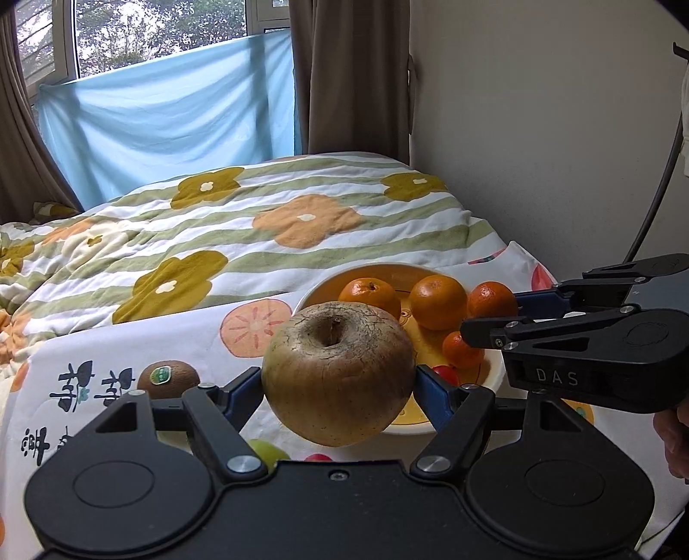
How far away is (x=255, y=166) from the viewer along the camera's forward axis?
3.676ft

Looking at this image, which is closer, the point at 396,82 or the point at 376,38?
the point at 376,38

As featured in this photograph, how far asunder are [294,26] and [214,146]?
68.2 centimetres

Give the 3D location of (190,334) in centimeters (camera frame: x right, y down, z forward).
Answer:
(-16.2, 3.9, 32.3)

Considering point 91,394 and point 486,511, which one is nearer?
point 486,511

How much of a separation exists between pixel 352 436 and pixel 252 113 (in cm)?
155.4

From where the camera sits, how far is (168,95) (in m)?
1.09

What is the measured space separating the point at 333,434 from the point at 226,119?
1546 millimetres

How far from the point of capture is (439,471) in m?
0.06

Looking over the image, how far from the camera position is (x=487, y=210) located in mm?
1019

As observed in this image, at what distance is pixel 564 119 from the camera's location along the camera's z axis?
0.58 m

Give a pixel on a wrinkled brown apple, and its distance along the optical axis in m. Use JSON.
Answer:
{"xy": [338, 372], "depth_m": 0.116}

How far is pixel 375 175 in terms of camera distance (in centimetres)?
107.8

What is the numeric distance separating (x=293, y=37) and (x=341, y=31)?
0.676ft

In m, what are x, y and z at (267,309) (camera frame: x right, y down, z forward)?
(-0.079, 0.011, 0.350)

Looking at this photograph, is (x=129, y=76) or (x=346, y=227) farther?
(x=129, y=76)

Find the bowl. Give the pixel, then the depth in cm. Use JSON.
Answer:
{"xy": [495, 374], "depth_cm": 24.3}

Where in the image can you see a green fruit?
(267, 452)

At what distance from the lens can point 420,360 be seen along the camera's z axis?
28.8 centimetres

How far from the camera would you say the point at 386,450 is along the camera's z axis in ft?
0.75
